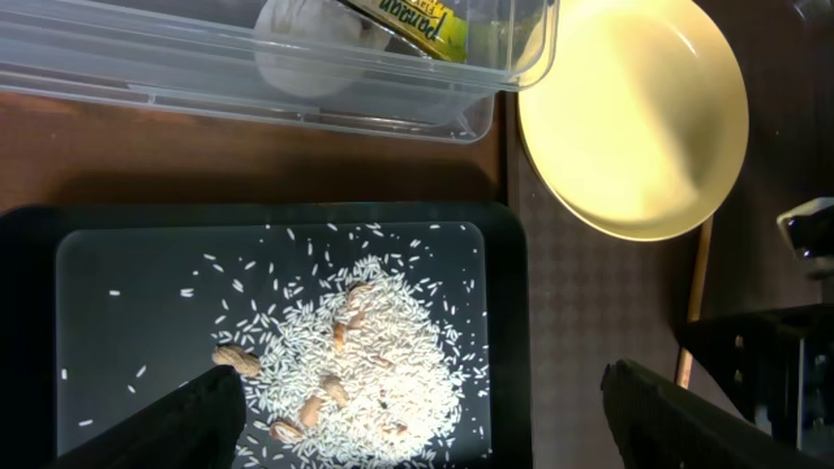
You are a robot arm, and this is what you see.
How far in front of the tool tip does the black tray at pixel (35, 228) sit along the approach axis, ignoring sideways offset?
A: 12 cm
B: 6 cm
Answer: A
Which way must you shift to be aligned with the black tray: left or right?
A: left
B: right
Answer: A
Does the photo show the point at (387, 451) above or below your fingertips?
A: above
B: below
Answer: B
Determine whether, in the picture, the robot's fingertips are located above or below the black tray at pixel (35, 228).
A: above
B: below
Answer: B
